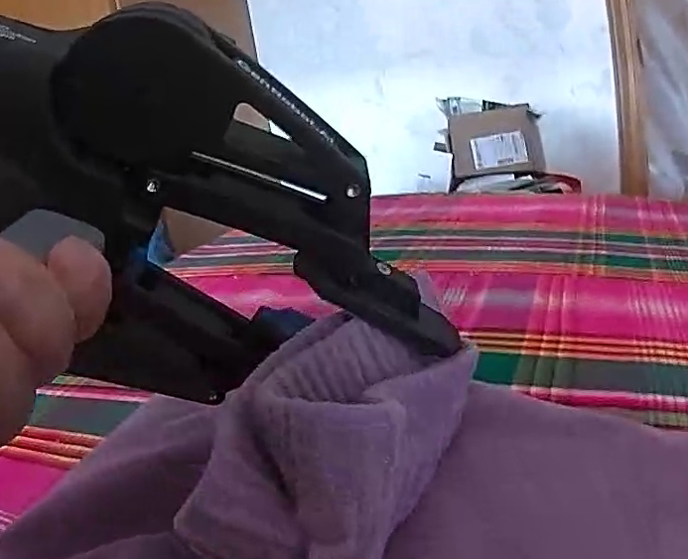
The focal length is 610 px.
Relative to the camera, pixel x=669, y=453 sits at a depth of 18.9 centimetres.
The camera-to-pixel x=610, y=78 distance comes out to 132.4 centimetres.
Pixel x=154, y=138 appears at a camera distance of 13.4 centimetres.
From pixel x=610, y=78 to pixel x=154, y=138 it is 144.9 centimetres.
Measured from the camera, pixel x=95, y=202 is 13.2 centimetres away.
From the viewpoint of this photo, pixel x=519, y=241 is 51.2 centimetres away.
